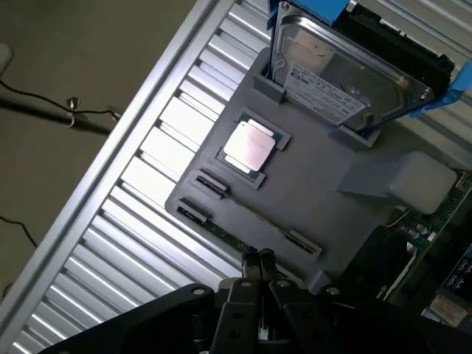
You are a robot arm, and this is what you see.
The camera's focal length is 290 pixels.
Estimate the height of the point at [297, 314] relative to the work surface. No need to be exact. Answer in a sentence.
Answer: It's 225 mm up.
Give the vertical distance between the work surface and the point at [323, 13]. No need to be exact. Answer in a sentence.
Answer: Its height is 161 mm.
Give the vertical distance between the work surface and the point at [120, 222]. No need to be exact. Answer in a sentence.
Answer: It's 0 mm up.
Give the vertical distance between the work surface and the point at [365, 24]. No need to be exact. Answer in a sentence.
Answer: Its height is 156 mm.
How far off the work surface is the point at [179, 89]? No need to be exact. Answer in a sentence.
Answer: It's 0 mm up.
